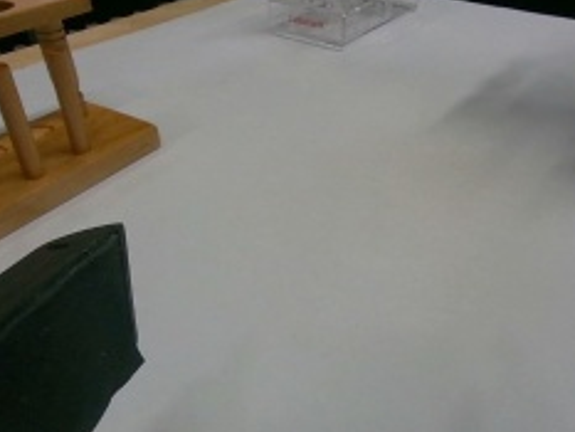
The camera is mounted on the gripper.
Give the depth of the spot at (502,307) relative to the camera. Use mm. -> 218 mm.
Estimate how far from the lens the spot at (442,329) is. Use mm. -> 211 mm.
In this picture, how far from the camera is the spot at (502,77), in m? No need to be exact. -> 0.42 m.
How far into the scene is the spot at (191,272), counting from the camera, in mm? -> 248 mm.
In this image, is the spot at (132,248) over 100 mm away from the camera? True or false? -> True.
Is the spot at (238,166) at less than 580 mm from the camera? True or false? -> True.
